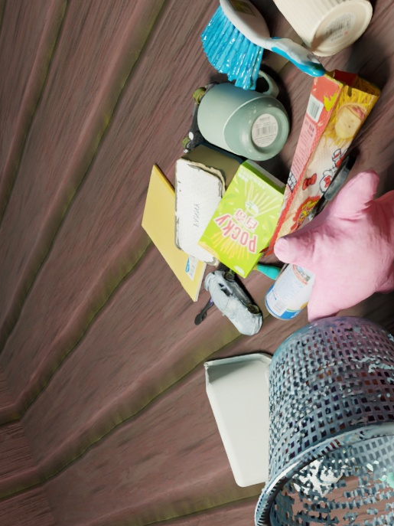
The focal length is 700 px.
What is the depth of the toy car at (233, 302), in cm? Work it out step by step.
Opposite edges: (210, 272), (256, 333)
Physical size ≈ 12.0 cm
Size in pixels = √((256 − 210)² + (333 − 272)²) = 76 px
Depth = focal length × physical size / size in pixels = 700 × 12.0 / 76 = 110.5 cm
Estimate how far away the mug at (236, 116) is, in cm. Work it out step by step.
Opposite edges: (194, 116), (288, 116)
Physical size ≈ 12.1 cm
Size in pixels = 288 − 194 = 94 px
Depth = focal length × physical size / size in pixels = 700 × 12.1 / 94 = 90.1 cm
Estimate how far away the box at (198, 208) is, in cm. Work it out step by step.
Opposite edges: (214, 148), (189, 256)
Physical size ≈ 16.1 cm
Size in pixels = √((214 − 189)² + (256 − 148)²) = 111 px
Depth = focal length × physical size / size in pixels = 700 × 16.1 / 111 = 101.5 cm
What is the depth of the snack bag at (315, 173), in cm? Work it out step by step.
Opposite edges: (363, 79), (265, 255)
Physical size ≈ 22.5 cm
Size in pixels = √((363 − 265)² + (255 − 79)²) = 201 px
Depth = focal length × physical size / size in pixels = 700 × 22.5 / 201 = 78.4 cm
